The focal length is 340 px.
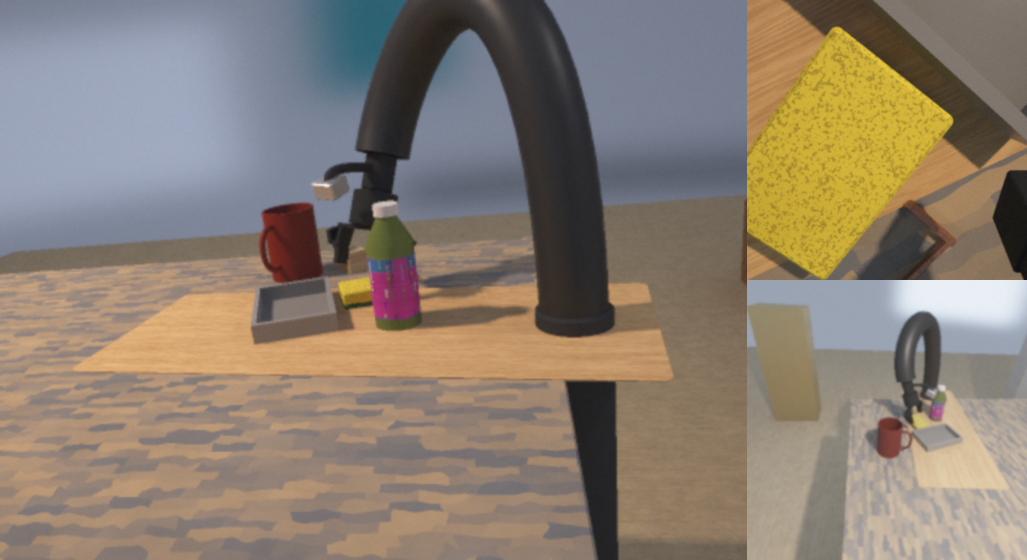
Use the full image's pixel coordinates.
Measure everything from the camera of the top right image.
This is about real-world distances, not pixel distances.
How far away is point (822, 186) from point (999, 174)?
0.282ft

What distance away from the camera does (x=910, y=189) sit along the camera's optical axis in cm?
16.3

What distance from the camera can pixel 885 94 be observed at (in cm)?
13.0

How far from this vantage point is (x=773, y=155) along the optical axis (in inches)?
5.16

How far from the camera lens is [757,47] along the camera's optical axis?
0.480 ft

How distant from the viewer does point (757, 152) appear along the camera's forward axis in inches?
5.14

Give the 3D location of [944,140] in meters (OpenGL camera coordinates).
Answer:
(0.027, 0.000, -0.159)

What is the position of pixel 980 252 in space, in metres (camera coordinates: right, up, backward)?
(0.048, -0.058, -0.173)

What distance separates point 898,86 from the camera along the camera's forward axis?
0.424 ft

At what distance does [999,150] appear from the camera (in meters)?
0.162

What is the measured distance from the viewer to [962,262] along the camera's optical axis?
0.173 m

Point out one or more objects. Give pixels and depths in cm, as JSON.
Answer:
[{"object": "hex key", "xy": [926, 259], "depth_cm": 16.6}, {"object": "sponge", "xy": [834, 155], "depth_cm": 13.3}]
